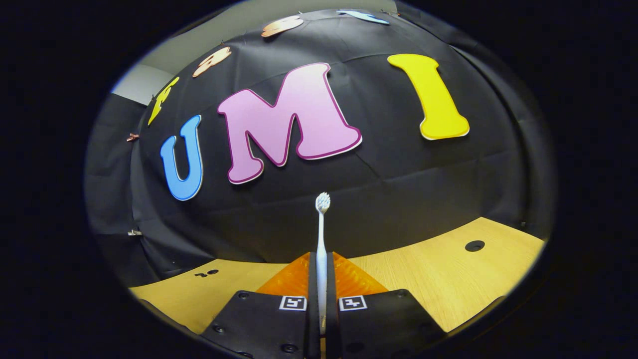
Of the point at (420,197) and the point at (271,239), the one sitting further away is the point at (271,239).
The Euclidean distance from the point at (271,239) to the point at (213,97) measures 562mm.
The point at (295,274) has a depth from the camera of 92mm.
Measured from the camera, the farther of the point at (213,97) and the point at (400,262) is the point at (213,97).
The camera is separated from the point at (341,108) by 325mm.
The distance from the camera to the point at (341,92) is 319mm.
